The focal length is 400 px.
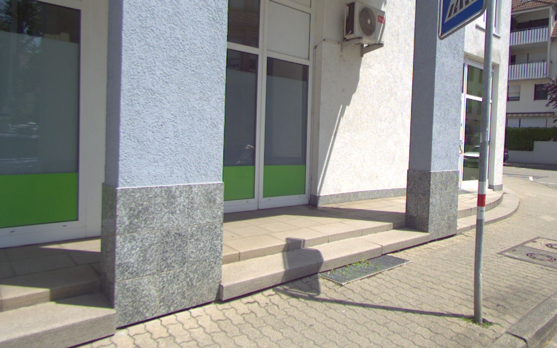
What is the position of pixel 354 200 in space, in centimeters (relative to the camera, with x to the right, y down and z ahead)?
(132, 43, 691)

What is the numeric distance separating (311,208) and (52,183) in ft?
11.2

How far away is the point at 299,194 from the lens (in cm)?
641

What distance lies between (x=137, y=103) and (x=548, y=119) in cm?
3508

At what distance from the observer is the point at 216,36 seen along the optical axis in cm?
315

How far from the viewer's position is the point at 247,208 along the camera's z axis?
5800mm

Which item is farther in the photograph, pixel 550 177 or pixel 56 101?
pixel 550 177

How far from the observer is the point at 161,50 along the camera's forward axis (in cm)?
289

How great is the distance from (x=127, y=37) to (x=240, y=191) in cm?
321

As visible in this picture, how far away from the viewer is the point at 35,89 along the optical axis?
383cm

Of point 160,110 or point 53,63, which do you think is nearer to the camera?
point 160,110

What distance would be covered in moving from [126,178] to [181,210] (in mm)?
2400

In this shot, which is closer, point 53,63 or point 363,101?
point 53,63

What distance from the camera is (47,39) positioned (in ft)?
12.6

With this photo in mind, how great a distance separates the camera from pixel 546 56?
28.9 metres

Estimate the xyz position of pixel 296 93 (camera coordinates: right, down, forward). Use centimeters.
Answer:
(29, -120, 620)

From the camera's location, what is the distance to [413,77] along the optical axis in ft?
17.8

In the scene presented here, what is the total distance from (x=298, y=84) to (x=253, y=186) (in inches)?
67.4

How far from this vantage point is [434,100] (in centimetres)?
524

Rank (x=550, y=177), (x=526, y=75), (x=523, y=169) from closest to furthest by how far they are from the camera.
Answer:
1. (x=550, y=177)
2. (x=523, y=169)
3. (x=526, y=75)

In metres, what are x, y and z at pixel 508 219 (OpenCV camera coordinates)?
(4.01, 0.77, 6.81)

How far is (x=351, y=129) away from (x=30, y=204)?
4.67 meters

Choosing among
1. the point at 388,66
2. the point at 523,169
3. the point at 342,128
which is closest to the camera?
the point at 342,128
